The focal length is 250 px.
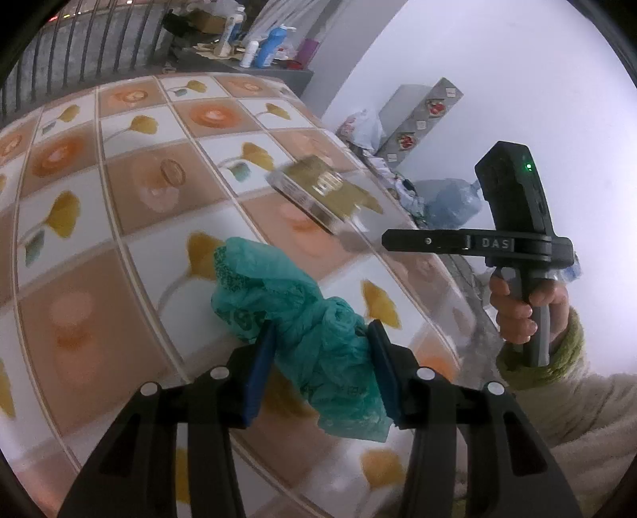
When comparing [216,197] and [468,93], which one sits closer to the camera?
[216,197]

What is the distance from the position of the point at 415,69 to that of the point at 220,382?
1.787 metres

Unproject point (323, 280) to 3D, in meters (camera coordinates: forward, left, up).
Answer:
(0.190, -0.004, -0.009)

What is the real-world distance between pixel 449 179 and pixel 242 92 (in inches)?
55.46

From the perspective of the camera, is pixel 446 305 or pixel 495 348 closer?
pixel 446 305

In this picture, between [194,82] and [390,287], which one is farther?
[194,82]

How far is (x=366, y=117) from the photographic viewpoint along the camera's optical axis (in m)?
1.207

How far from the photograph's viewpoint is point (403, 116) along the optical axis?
1299mm

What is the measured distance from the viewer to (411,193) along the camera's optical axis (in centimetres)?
131.6

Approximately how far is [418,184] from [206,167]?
1.560 metres

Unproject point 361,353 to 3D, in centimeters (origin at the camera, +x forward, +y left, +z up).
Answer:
(9.8, -1.8, -3.6)

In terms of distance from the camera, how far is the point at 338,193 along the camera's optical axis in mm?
213

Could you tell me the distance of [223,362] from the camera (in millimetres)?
125

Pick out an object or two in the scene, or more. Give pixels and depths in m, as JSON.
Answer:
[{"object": "crumpled teal bag", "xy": [315, 343], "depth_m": 0.101}]

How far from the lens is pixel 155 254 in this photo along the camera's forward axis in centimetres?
13.4

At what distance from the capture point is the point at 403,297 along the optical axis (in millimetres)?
226

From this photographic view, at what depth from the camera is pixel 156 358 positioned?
10.6cm

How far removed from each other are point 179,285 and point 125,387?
7.2 cm
